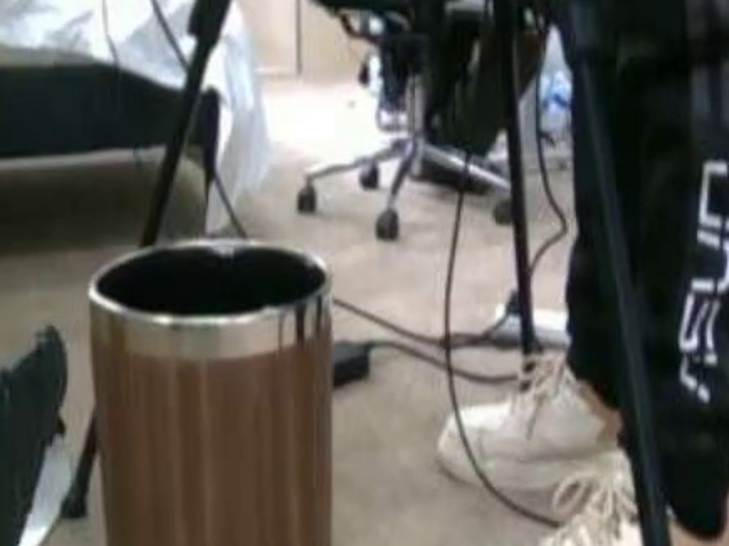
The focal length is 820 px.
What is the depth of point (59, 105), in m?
1.779
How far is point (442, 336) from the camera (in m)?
1.388
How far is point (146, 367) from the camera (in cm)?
64.8
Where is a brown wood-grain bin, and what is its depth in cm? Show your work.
Position in the image: (214, 459)
Edge pixels: (101, 463), (331, 460)
Size in the image = sqrt((331 - 101)^2 + (463 - 460)^2) = 230 px
Actual size ≈ 19.7 cm
Distance = focal length * actual size / size in the image = 820 * 19.7 / 230 = 70.2 cm
